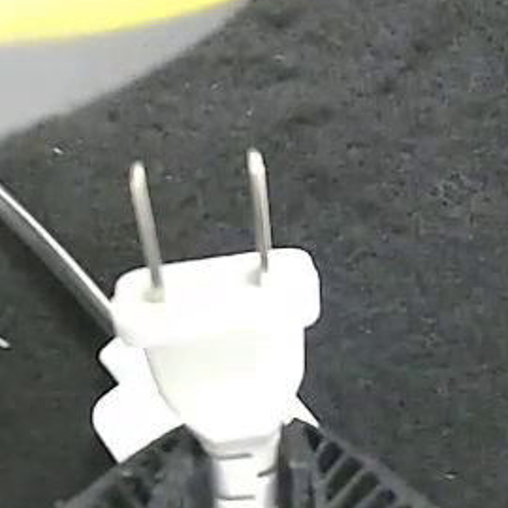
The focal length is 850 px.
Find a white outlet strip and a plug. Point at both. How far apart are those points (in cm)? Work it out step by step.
White outlet strip: pixel (130, 418), depth: about 14.1 cm
Plug: pixel (217, 324), depth: about 10.2 cm
Gap in the image plane: about 2.4 cm
Depth gap = 14.1 - 10.2 = 3.9 cm
Total distance = sqrt(gap in the image plane^2 + depth gap^2) = sqrt(2.4^2 + 3.9^2) = 4.6 cm
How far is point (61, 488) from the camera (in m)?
0.148
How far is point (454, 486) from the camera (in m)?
0.161
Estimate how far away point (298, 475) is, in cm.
11.3
